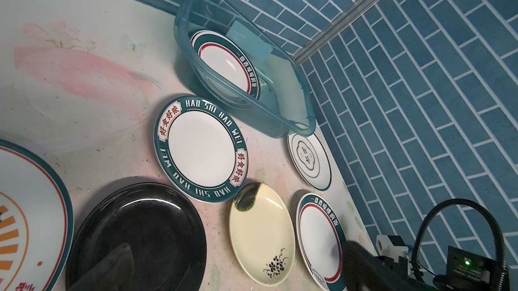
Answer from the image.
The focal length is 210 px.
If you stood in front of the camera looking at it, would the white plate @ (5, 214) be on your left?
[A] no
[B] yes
A

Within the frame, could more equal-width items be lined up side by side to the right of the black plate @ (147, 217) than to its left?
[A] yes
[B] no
A

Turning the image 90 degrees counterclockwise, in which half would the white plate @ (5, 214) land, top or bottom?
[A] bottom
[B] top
A

